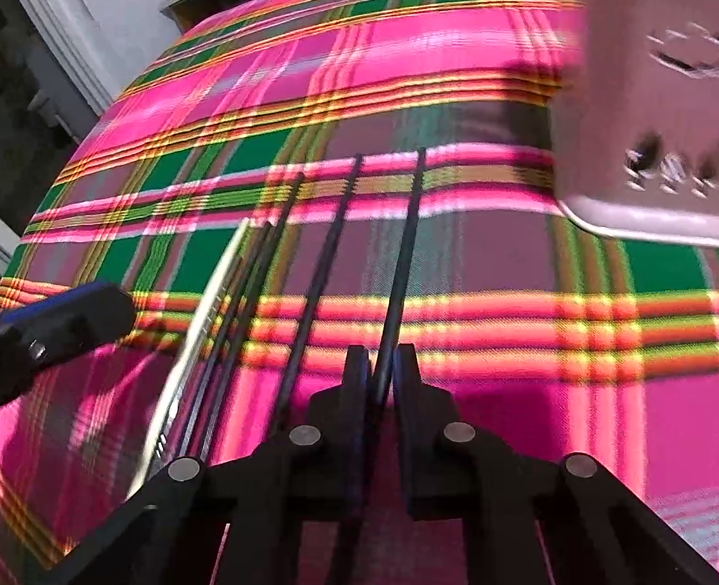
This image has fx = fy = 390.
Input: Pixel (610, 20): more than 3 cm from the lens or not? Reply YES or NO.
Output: YES.
